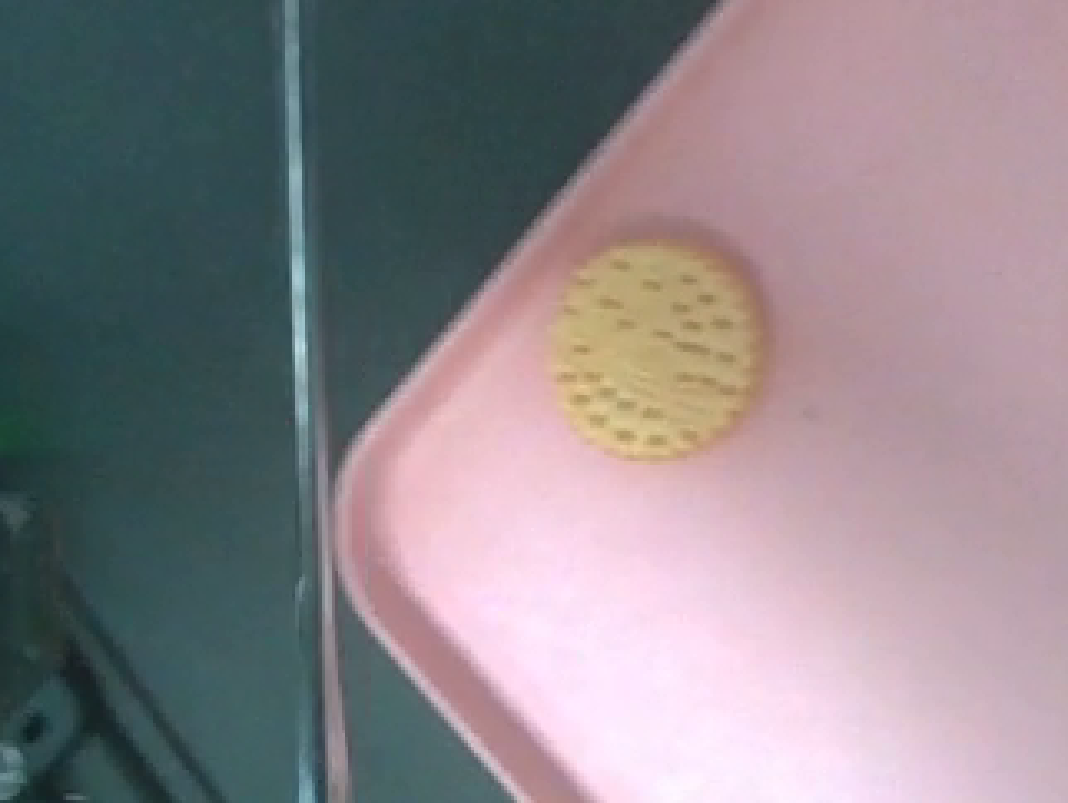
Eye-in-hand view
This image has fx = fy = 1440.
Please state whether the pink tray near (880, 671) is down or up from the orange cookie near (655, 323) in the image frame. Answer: down
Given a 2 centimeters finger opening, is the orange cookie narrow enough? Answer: no
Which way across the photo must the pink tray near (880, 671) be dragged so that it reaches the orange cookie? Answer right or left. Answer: left
